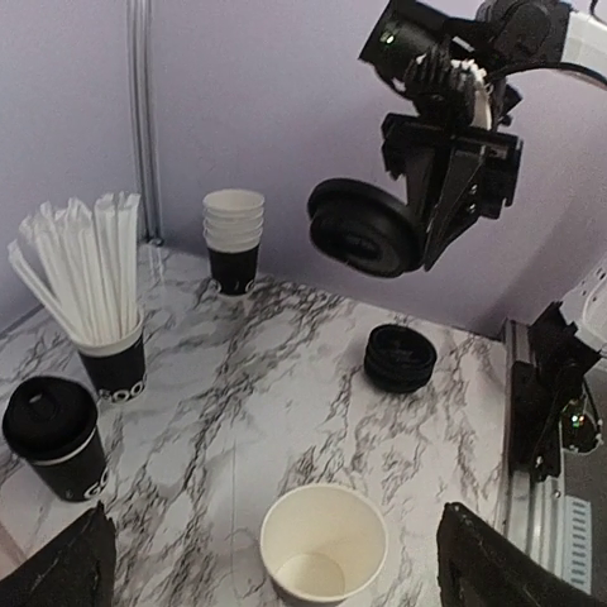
In camera coordinates, the black lid at 51,416 has a depth of 31.6 centimetres.
For alignment with the black lid at 51,416, the direction of travel is left.
